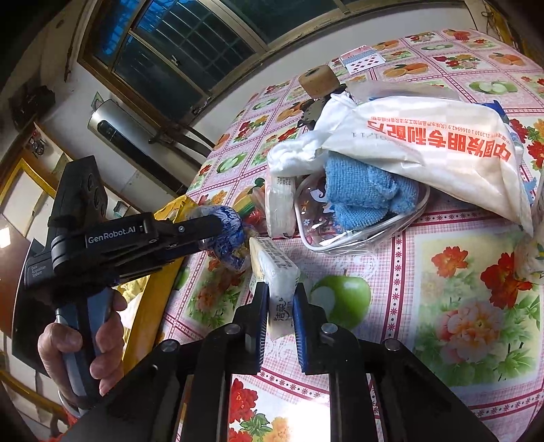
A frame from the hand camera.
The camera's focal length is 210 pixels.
### What's the distance from my viewpoint to the spot at (224, 145)? I need it in inches.
19.3in

### What's the distance from my viewpoint to the spot at (409, 129)? I need it in inches.
2.9in

### What's the distance from my viewpoint to the spot at (343, 278)? I need it in inches.
5.5in

### What's the distance from my viewpoint to the spot at (135, 291)? I need it in inches.
12.3in

### What's the distance from my viewpoint to the spot at (377, 315)? I need it in inches.
4.4in

### What's the distance from my viewpoint to the spot at (268, 85)? I need it in inches.
46.5in

